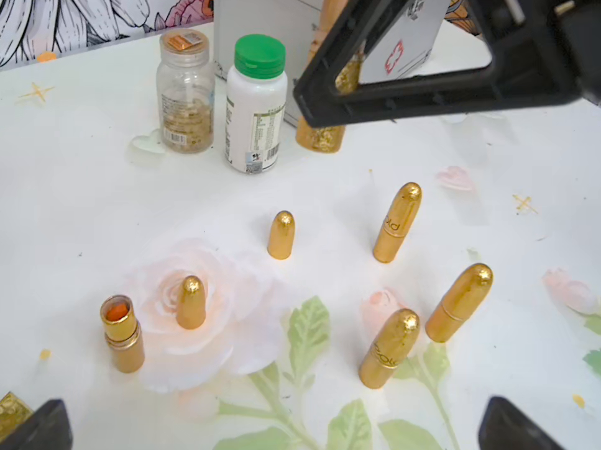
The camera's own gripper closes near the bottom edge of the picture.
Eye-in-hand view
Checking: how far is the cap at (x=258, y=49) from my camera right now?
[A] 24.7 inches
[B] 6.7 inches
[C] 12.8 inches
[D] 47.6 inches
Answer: C
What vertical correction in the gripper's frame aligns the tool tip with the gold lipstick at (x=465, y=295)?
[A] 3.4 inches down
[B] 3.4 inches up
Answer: A
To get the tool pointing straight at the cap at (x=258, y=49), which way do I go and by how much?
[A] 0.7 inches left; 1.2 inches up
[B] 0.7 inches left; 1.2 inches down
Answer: A
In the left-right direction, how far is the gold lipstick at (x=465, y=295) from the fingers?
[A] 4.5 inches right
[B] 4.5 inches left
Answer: A
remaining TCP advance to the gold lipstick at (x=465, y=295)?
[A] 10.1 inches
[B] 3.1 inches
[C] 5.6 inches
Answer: C
